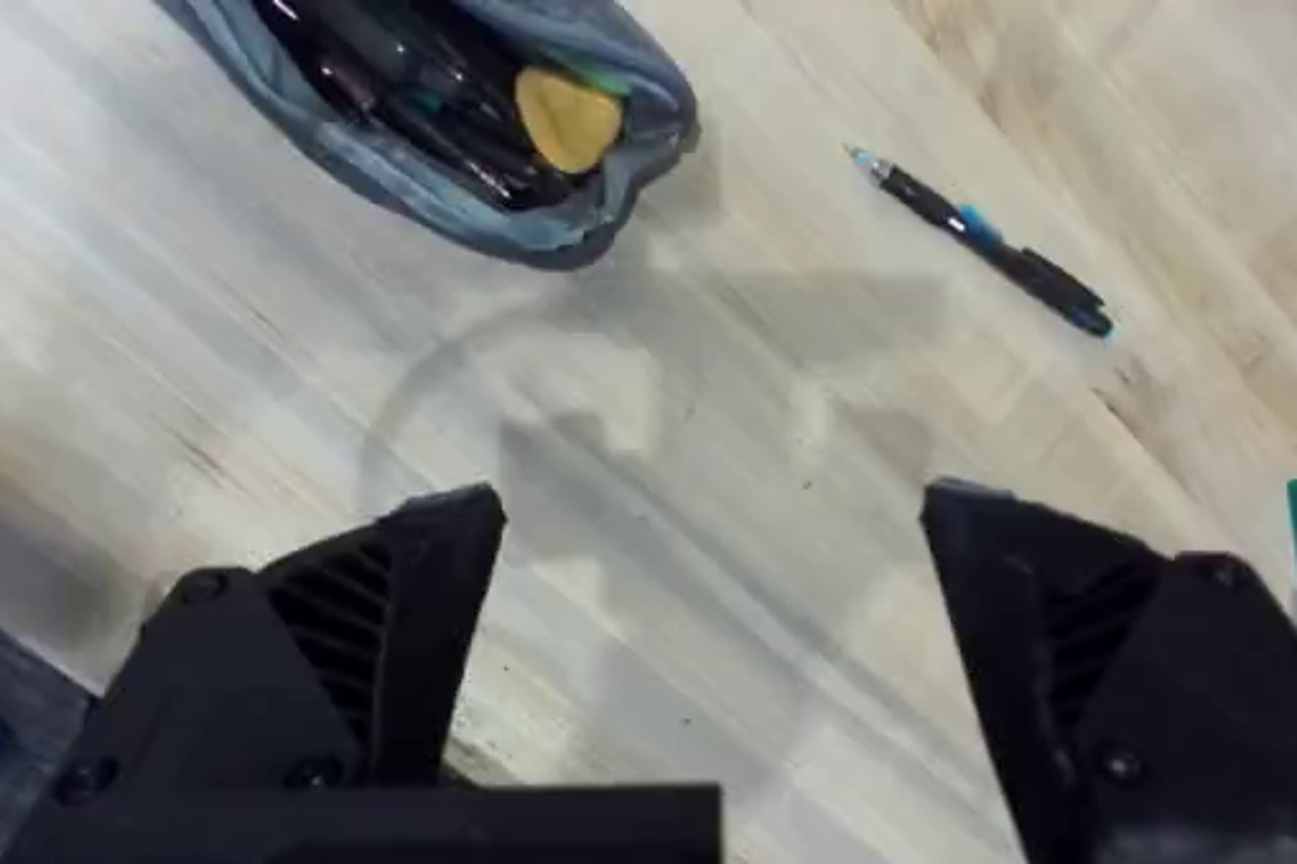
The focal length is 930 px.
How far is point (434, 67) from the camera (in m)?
0.344
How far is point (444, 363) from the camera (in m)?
0.395
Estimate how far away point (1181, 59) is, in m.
0.409
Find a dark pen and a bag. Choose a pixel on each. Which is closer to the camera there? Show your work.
Dark pen: pixel (1028, 268), depth ≈ 41.4 cm
Bag: pixel (551, 238), depth ≈ 33.2 cm
Comparison: 33.2 < 41.4
Closer: bag
